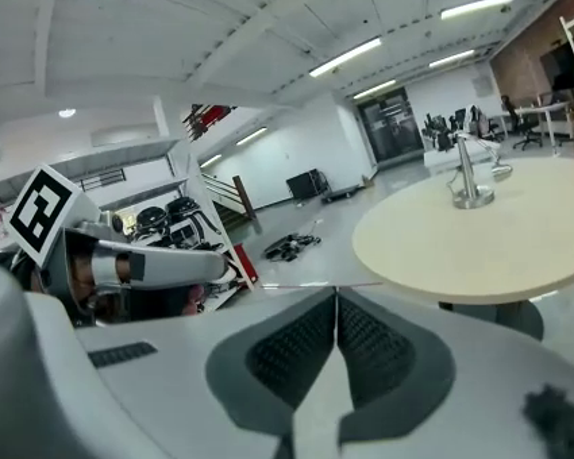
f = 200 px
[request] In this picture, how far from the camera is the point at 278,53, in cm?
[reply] 243.1
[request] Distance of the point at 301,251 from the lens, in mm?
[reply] 2922
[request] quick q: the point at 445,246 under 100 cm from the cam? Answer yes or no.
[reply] Yes.
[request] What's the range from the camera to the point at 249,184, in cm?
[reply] 655.2
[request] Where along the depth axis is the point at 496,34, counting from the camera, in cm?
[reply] 168.7
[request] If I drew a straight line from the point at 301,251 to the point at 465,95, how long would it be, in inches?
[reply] 222.5
